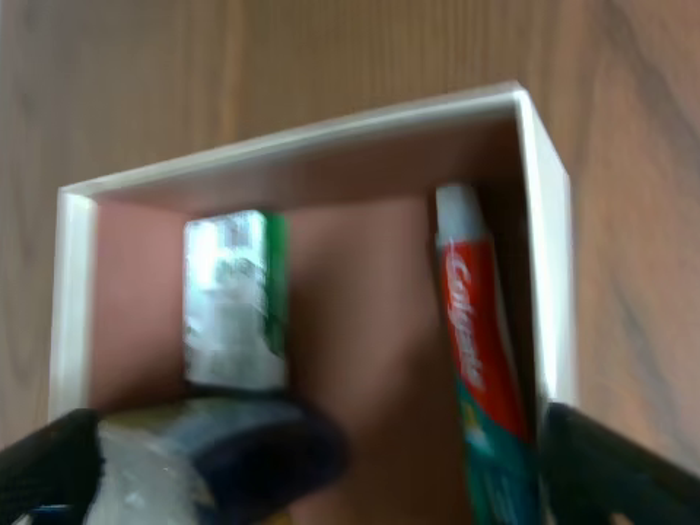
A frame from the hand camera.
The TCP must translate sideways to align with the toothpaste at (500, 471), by 6.7 cm to the right.
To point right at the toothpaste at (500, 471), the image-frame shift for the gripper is down.
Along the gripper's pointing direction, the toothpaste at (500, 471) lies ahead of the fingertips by 4.5 cm.
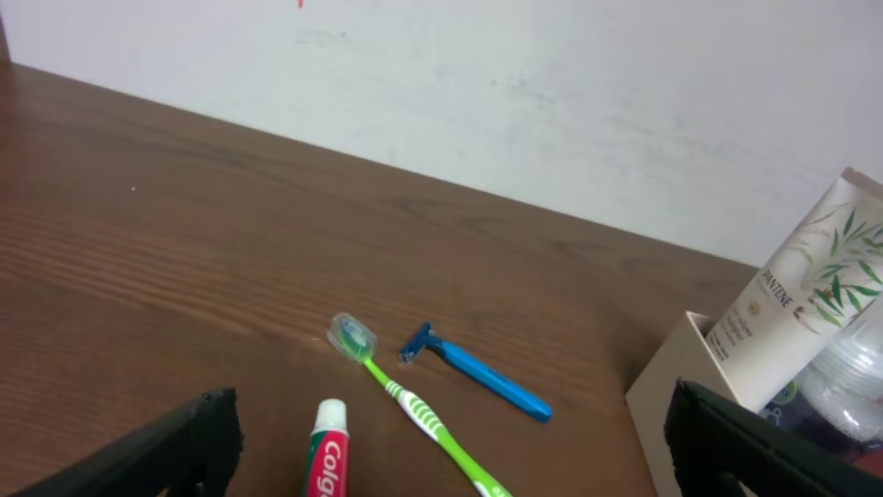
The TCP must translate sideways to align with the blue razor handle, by 1.6 cm to the right.
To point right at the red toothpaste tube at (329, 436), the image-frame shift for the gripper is down.
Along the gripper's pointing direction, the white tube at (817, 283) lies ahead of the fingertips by 13.8 cm.
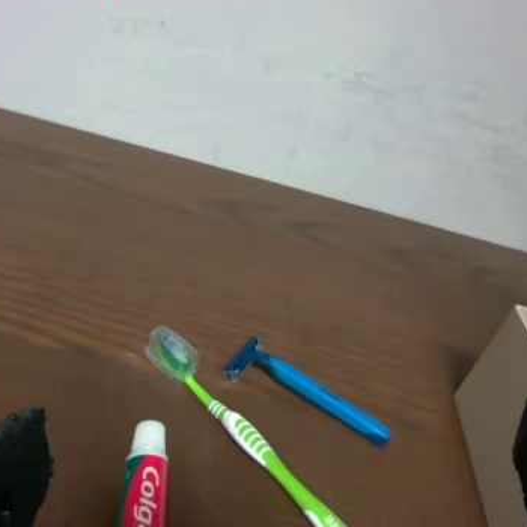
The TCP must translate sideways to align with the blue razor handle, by 4.0 cm to the right.
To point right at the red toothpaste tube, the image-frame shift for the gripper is down.
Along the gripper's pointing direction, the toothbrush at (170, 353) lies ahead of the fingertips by 18.5 cm.
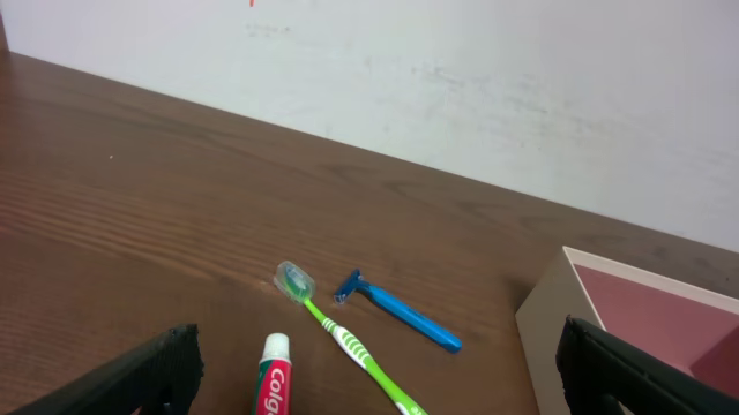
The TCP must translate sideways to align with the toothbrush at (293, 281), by 6.6 cm to the left.
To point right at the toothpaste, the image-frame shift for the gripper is down.
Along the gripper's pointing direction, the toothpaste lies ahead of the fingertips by 9.9 cm.
